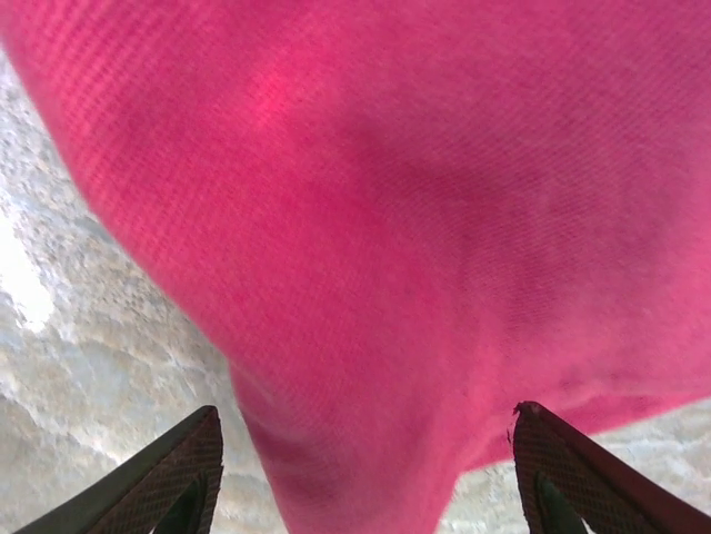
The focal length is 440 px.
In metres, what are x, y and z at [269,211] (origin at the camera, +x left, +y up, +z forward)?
(0.017, 0.011, 0.083)

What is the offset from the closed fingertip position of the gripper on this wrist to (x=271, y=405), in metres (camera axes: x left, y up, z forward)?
(0.022, 0.004, 0.002)

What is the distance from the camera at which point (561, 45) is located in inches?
3.58

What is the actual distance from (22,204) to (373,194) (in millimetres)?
68

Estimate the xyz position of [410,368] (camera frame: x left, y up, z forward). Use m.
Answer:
(-0.013, -0.025, 0.111)

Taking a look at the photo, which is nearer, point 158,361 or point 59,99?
point 59,99

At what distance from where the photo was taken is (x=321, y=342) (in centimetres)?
9.5

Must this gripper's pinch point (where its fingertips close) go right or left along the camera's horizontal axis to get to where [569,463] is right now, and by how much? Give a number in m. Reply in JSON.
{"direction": "right", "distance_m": 0.032}

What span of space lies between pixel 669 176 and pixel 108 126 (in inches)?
5.05

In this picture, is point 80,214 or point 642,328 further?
point 642,328

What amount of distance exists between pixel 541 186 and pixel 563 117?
1.6 centimetres

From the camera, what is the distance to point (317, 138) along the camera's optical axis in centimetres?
8.5

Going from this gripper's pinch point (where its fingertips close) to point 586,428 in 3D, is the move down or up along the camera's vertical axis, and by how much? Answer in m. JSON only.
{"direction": "down", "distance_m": 0.025}

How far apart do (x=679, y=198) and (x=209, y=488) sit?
135 mm

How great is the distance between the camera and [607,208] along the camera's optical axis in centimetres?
11.3

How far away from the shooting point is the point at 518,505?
0.176m

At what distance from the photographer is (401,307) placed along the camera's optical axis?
105 mm

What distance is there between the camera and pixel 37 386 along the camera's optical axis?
0.096 metres

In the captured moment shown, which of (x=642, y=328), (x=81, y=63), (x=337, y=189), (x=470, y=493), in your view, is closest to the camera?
(x=81, y=63)

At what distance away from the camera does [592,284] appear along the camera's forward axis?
12.5 centimetres

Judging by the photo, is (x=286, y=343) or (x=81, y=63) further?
(x=286, y=343)

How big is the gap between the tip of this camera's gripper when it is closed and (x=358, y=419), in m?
0.011

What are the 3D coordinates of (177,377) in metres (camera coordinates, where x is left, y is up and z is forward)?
(0.045, -0.027, 0.106)

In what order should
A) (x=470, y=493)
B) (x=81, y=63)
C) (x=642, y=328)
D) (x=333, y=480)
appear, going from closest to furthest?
(x=81, y=63)
(x=333, y=480)
(x=642, y=328)
(x=470, y=493)

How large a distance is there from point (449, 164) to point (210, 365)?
7.4 centimetres

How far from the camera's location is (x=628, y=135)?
0.104 m

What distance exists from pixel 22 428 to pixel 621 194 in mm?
155
